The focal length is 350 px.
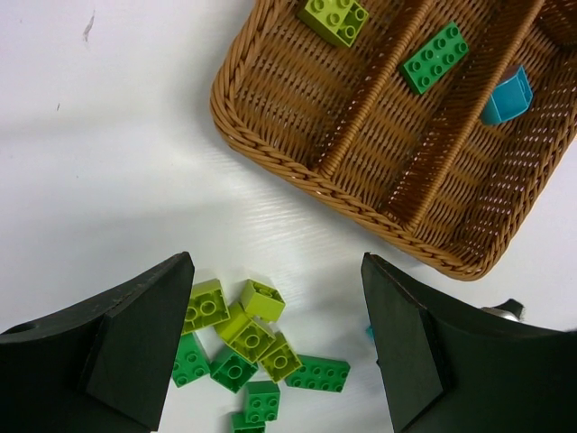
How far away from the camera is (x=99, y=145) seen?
27.0 cm

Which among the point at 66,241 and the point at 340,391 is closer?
the point at 66,241

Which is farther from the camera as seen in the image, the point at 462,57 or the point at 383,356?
the point at 462,57

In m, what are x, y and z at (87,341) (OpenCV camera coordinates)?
(-0.043, 0.026, 0.074)

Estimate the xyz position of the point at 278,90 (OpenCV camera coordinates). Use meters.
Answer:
(-0.011, -0.105, 0.294)

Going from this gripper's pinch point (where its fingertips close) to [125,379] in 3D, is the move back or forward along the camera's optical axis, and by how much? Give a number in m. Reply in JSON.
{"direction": "back", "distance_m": 0.059}

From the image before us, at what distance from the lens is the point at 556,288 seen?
1.459 ft

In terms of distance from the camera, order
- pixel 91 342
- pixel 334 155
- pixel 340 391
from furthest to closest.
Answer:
pixel 340 391 > pixel 334 155 > pixel 91 342

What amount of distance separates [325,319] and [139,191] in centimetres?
21.5

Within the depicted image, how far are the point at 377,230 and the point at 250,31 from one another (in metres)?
0.172

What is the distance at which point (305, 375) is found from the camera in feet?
1.165

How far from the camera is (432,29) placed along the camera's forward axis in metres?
0.320

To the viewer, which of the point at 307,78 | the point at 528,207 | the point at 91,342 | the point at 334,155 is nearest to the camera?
the point at 91,342

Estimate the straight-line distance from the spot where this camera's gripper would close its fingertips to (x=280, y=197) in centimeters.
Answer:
17.4

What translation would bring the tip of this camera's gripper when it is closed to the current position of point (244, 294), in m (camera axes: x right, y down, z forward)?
(-0.035, 0.051, 0.168)

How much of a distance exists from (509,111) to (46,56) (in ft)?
1.213

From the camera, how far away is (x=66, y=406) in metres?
0.068

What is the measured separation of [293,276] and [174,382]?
5.54 inches

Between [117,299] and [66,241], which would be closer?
[117,299]

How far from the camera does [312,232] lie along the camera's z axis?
33.5 cm

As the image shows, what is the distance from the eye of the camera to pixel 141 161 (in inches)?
11.06

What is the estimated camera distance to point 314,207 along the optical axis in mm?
330

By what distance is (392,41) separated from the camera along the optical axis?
0.274 metres

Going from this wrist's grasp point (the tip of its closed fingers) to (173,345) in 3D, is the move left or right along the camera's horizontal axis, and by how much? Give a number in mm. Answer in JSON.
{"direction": "left", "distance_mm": 37}

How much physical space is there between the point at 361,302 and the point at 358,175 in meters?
0.133

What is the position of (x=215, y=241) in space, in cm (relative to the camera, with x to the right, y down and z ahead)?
(-6.7, 2.1, 31.1)

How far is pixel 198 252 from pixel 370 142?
185 mm
